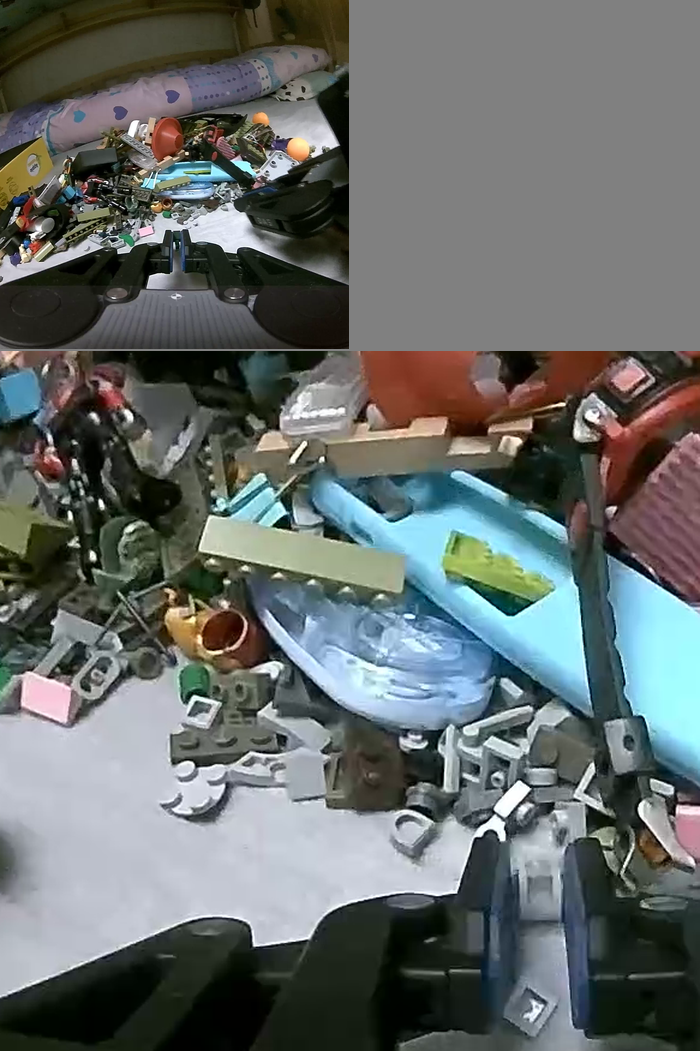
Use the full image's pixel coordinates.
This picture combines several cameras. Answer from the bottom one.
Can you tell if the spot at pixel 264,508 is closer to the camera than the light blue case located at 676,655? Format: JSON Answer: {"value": false}
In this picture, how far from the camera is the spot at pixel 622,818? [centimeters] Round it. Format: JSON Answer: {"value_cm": 16}
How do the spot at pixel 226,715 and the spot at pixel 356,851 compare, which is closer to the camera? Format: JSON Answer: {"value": "spot at pixel 356,851"}
